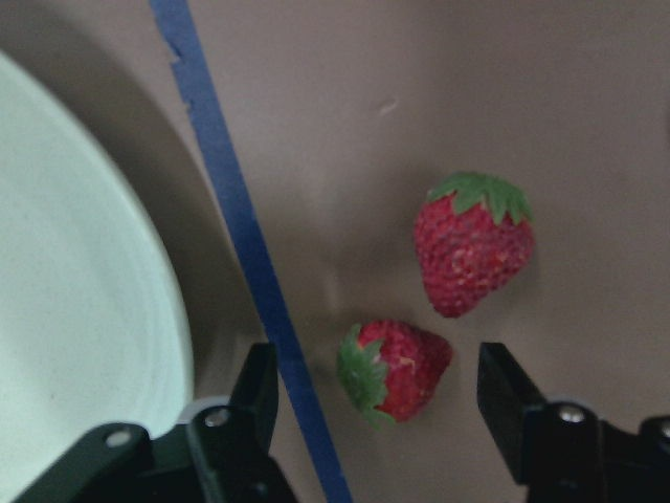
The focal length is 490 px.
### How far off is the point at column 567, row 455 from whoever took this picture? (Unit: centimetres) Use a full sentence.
The range from the camera to the point at column 567, row 455 is 9.1 centimetres.

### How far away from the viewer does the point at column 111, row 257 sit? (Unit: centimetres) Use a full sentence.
Seen from the camera, the point at column 111, row 257 lies at a depth of 14.4 centimetres.

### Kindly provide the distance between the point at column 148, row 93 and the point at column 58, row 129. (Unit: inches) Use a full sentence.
The point at column 148, row 93 and the point at column 58, row 129 are 1.0 inches apart.

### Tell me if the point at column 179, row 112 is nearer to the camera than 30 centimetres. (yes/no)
yes

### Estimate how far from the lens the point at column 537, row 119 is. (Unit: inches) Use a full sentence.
From the lens, the point at column 537, row 119 is about 5.5 inches away.

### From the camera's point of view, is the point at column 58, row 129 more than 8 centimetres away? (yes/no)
yes

